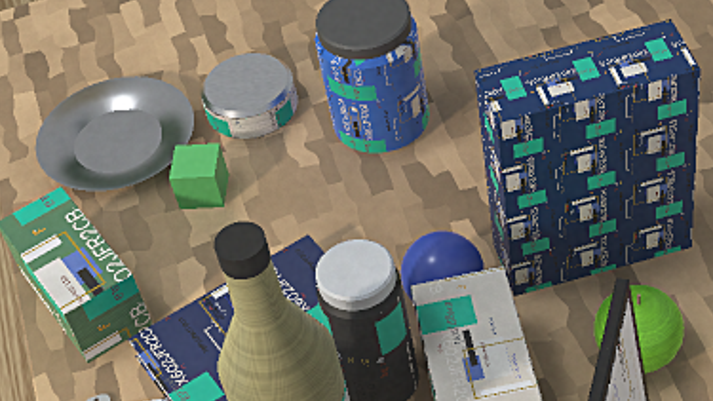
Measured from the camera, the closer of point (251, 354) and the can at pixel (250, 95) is point (251, 354).
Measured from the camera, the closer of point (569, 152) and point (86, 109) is point (569, 152).
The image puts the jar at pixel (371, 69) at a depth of 121 centimeters.
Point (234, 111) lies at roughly 130 centimeters from the camera.
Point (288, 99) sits 132 centimeters from the camera.
